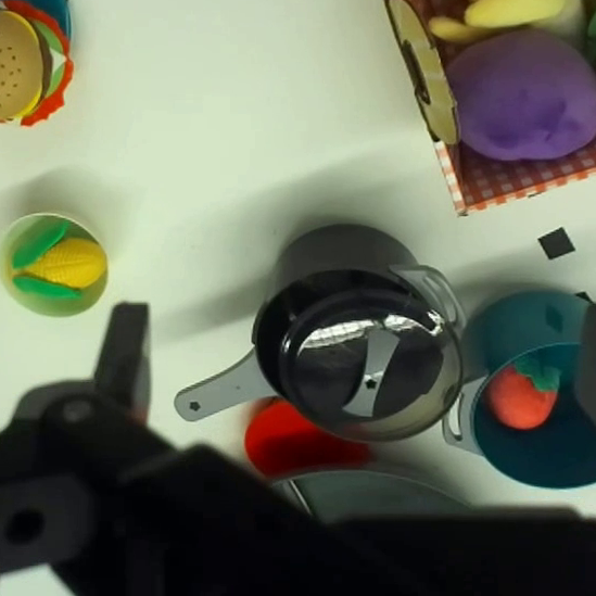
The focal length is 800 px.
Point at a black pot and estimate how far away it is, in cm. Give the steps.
Position in the image: (339, 255)
Opposite edges: (314, 421), (338, 225)
Apparent size = sqrt((338 - 314)^2 + (421 - 225)^2) = 197 px
True size: about 12.9 cm
Distance = focal length * true size / apparent size = 800 * 12.9 / 197 = 52.4 cm
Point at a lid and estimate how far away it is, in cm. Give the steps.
Position in the image: (333, 379)
Opposite edges: (278, 364), (460, 364)
Apparent size = 460 - 278 = 182 px
True size: about 11.2 cm
Distance = focal length * true size / apparent size = 800 * 11.2 / 182 = 49.2 cm
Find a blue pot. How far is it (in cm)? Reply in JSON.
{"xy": [552, 448], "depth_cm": 55.4}
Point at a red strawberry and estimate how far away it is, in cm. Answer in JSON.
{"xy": [519, 397], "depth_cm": 53.9}
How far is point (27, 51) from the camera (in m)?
0.473
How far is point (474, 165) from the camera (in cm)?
46.0
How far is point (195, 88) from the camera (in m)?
0.532
